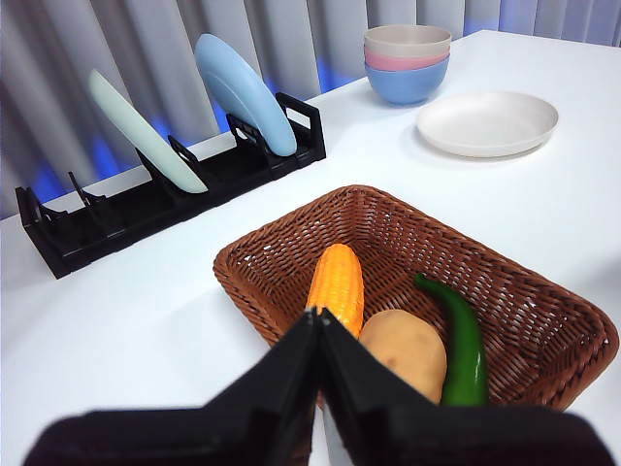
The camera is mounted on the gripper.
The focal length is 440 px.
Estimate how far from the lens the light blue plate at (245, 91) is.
around 55.6 cm

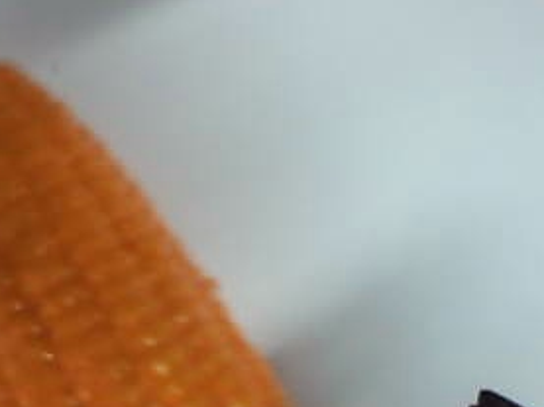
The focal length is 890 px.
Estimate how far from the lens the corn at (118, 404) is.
around 13.9 cm

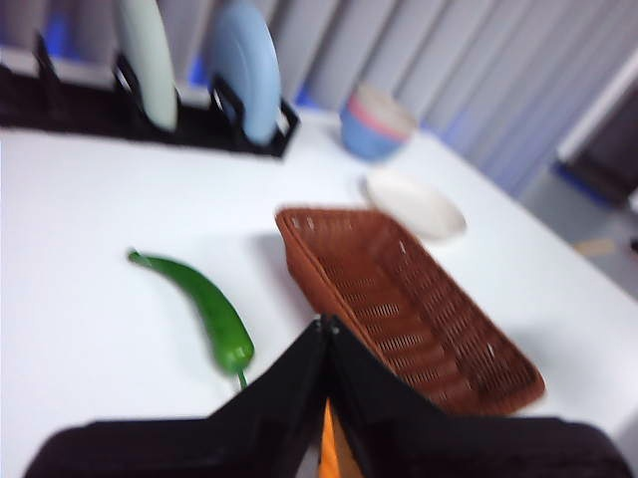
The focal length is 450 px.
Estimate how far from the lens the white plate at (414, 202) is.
around 83.1 cm

